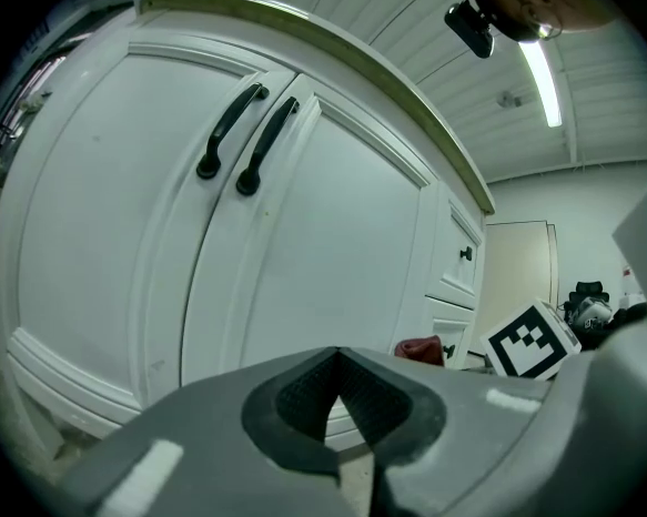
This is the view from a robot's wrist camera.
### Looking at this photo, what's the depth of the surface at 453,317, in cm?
28

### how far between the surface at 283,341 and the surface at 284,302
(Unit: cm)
4

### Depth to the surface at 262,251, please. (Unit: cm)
14

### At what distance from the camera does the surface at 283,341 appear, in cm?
15

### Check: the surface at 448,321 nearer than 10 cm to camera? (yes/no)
no

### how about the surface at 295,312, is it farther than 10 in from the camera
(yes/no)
no

